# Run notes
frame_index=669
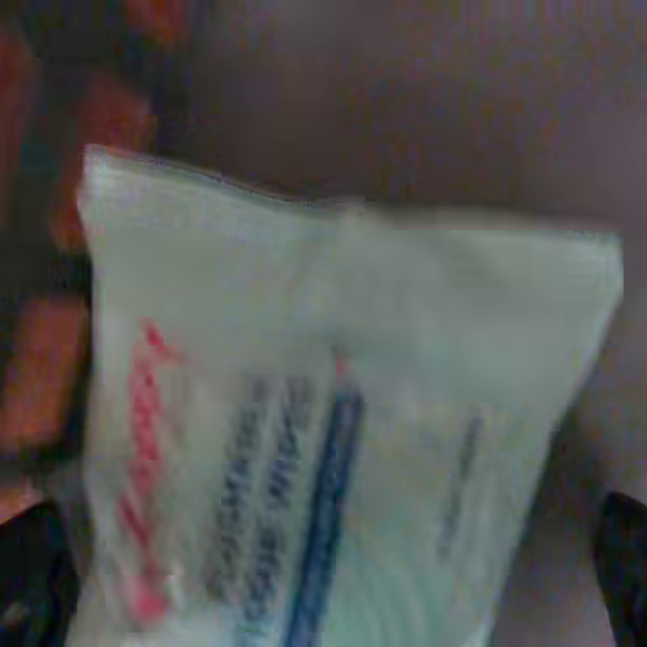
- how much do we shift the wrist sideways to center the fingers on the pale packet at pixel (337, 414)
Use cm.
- Right by 0.1 centimeters
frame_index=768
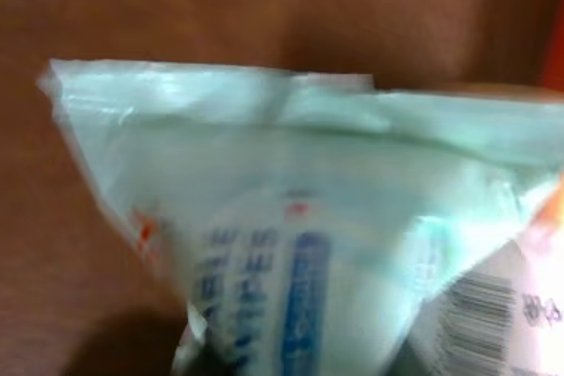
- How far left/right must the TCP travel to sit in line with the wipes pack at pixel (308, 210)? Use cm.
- Right by 0.1 centimeters
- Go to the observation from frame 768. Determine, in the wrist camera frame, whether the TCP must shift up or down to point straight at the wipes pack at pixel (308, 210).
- Up
